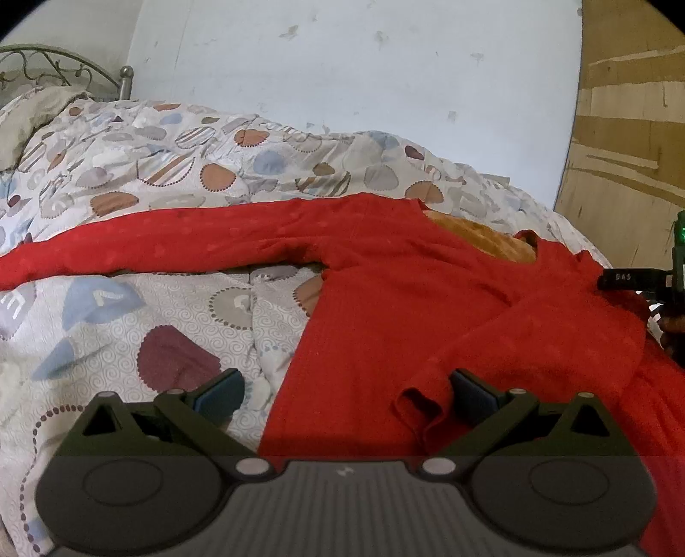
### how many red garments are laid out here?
There is one red garment.

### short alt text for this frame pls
Gripper over red clothing on a bed

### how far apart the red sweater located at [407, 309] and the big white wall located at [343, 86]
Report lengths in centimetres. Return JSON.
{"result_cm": 137.0}

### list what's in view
A red long-sleeved garment, a patterned blanket on a bed, a metal headboard, a pale wall, brown cardboard with tape, a black gripper and part of another black device at the right edge.

